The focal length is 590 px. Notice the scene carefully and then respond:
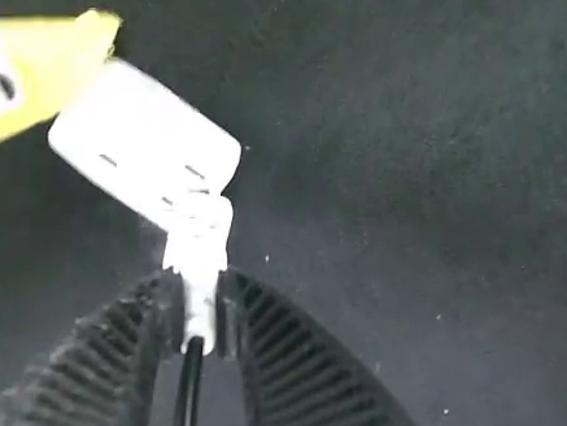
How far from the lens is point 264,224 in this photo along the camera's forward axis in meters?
0.19

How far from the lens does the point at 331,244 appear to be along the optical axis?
0.19 metres

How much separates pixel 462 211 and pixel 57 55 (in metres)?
0.13

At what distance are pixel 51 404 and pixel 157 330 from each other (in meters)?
0.03

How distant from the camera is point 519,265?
7.83 inches

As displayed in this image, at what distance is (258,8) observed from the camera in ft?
0.53

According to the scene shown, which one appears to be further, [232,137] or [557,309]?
[557,309]

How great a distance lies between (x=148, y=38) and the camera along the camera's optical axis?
163 millimetres

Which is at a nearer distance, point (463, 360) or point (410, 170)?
point (410, 170)

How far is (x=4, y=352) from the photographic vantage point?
0.687 ft

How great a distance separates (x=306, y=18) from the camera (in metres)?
0.16

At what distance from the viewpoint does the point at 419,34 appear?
165 mm

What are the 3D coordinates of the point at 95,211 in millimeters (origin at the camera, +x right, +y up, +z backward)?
(-61, 1, -186)

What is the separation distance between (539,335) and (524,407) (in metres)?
0.03

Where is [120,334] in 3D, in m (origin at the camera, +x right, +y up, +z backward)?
(-0.030, -0.022, -0.106)

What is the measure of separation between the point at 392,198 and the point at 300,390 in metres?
0.10

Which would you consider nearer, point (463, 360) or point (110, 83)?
point (110, 83)
